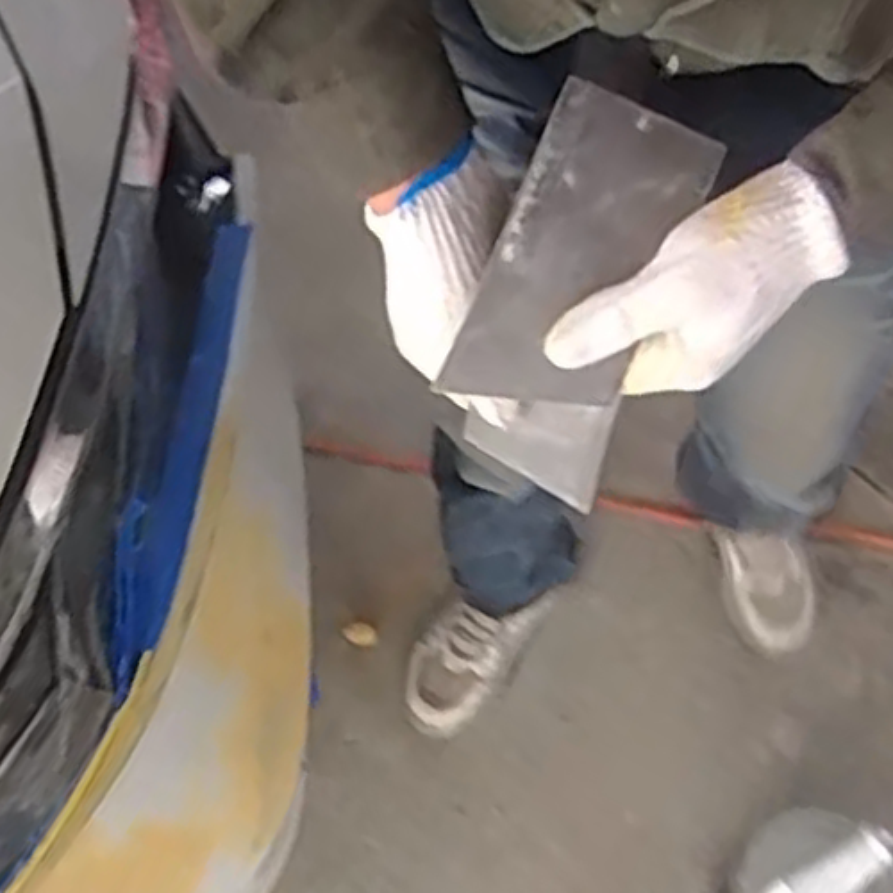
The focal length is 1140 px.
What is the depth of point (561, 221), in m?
0.481
